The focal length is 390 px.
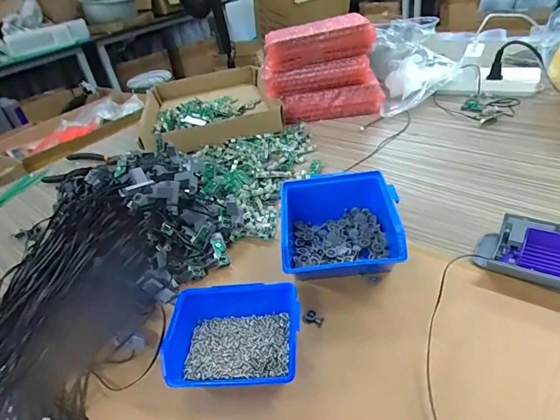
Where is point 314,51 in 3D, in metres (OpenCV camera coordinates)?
(0.064, -0.295, 0.719)

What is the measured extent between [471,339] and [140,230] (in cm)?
34.5

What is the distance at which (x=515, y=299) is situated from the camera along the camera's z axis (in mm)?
351

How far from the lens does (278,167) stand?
2.030 ft

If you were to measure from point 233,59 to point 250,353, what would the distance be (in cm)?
267.1

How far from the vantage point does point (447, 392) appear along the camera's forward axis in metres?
0.286

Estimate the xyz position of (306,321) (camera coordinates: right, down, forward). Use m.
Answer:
(0.025, 0.105, 0.366)

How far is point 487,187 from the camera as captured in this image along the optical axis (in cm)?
51.3

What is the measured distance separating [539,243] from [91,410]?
44.2 centimetres

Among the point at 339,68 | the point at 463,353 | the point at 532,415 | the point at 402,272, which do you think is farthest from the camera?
the point at 339,68

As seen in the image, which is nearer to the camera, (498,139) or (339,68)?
(498,139)

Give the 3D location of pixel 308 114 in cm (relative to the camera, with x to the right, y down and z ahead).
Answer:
(5.6, -18.9, 77.0)

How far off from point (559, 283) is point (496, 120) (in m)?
0.403

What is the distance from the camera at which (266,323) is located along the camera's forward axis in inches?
13.94

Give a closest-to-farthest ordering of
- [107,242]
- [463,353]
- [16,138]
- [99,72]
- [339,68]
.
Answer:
1. [463,353]
2. [107,242]
3. [339,68]
4. [16,138]
5. [99,72]

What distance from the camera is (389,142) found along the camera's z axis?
65.0 centimetres

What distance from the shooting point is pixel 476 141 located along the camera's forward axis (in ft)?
2.004

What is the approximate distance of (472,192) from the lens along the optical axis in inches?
20.13

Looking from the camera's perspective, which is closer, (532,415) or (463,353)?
(532,415)

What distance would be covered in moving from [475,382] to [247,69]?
0.933 m

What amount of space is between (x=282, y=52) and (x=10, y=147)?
1.316m

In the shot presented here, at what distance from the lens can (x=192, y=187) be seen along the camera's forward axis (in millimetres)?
479

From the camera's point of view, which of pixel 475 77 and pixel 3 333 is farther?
pixel 475 77
